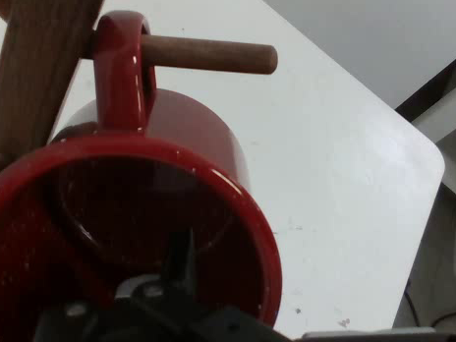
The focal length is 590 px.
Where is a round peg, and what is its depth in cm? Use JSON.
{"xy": [214, 55], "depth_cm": 18.6}
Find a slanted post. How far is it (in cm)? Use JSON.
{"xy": [47, 51], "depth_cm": 18.9}
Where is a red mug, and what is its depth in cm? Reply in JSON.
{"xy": [121, 238], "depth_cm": 25.5}
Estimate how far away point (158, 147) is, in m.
0.182
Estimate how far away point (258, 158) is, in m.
0.562
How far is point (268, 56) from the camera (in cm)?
18.2
